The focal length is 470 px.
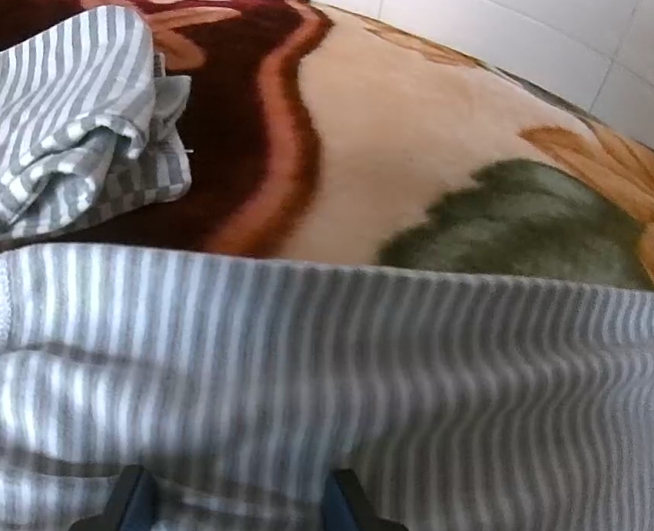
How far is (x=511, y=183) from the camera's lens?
0.27 meters

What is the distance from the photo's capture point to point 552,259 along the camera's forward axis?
0.22 metres

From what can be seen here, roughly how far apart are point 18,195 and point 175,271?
0.06 metres

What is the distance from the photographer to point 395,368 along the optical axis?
13.3 centimetres

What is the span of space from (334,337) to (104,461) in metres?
0.07

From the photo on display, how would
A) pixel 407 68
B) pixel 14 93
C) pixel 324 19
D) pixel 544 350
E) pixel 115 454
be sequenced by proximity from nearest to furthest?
pixel 115 454
pixel 544 350
pixel 14 93
pixel 407 68
pixel 324 19

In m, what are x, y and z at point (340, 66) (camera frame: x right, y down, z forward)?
(0.016, -0.152, 0.337)

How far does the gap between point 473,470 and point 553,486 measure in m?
0.03

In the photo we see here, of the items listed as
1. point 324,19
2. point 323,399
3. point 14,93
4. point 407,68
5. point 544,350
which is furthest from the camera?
point 324,19

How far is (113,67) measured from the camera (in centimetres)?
18.4

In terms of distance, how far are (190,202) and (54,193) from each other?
2.55 inches

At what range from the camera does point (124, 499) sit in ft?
0.28

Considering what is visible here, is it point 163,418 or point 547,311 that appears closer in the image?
point 163,418

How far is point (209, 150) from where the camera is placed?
22.2 centimetres

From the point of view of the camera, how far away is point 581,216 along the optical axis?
266 millimetres

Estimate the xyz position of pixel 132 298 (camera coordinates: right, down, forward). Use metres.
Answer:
(-0.051, 0.008, 0.116)

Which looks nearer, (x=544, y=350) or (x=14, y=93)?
(x=544, y=350)

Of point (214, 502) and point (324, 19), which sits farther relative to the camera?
point (324, 19)

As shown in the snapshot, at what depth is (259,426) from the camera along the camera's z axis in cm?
11.3

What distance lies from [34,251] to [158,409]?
0.186ft

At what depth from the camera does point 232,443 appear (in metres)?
0.11

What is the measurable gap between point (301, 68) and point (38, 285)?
259 millimetres

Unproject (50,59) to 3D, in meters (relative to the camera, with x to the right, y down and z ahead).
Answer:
(-0.140, -0.121, 0.207)
